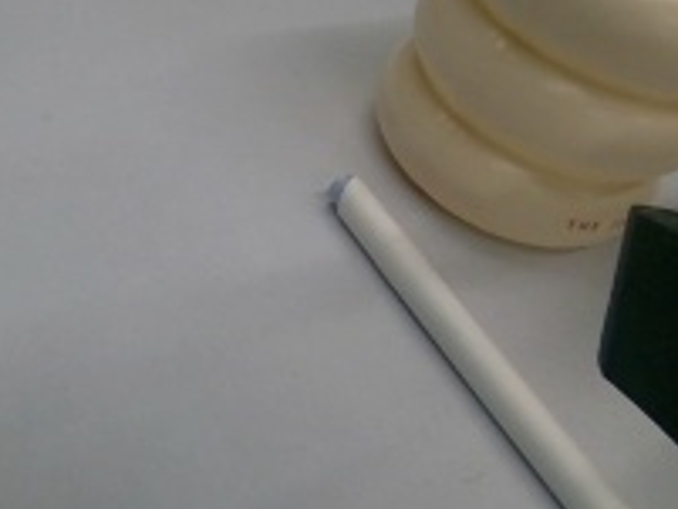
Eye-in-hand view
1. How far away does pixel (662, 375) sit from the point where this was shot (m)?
0.097
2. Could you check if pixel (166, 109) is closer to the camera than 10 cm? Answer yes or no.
no
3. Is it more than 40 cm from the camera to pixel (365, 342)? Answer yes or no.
no
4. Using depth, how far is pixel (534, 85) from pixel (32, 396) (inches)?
6.3
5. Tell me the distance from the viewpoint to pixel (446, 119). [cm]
24.2
